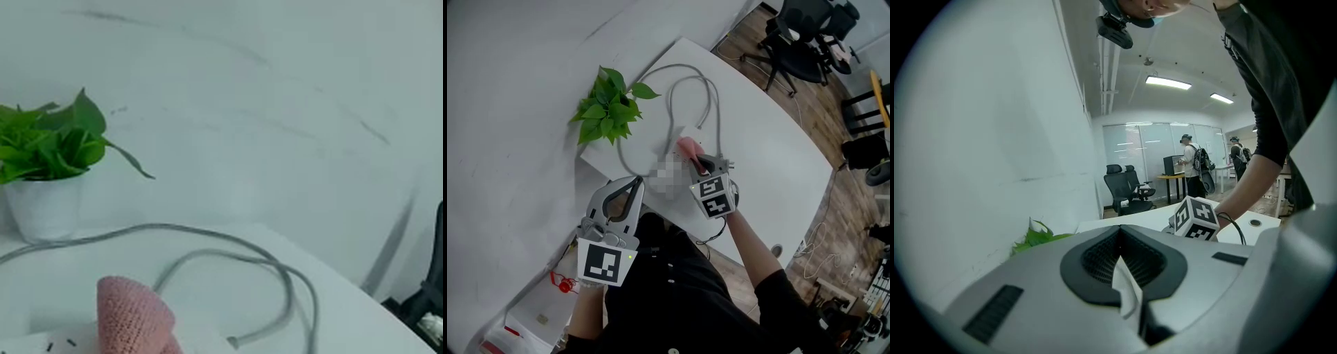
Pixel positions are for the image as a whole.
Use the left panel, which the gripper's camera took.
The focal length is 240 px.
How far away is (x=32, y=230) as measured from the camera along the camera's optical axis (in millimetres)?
225

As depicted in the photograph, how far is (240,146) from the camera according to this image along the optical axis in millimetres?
485

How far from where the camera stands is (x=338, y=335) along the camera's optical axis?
235 mm

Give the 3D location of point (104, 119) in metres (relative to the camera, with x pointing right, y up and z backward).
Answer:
(-0.146, 0.083, -0.300)

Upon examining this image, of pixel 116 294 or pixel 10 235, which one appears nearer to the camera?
pixel 116 294

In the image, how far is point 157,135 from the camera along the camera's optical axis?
1.252ft

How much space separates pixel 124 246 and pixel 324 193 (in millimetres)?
585

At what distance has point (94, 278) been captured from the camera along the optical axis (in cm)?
21.0

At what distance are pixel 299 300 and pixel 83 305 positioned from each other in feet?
0.83

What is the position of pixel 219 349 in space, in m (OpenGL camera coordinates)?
(0.007, -0.114, -0.138)

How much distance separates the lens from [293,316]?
244mm

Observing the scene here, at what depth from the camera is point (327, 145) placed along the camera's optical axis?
2.147 ft

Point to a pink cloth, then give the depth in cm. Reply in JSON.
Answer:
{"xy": [132, 330], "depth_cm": 8.4}

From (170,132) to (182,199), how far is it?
0.12 meters

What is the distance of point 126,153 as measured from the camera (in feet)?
0.82

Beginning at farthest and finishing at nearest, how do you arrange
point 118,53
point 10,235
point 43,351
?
point 118,53
point 10,235
point 43,351

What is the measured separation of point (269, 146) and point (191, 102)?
0.20 metres

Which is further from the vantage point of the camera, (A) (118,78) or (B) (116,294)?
(A) (118,78)
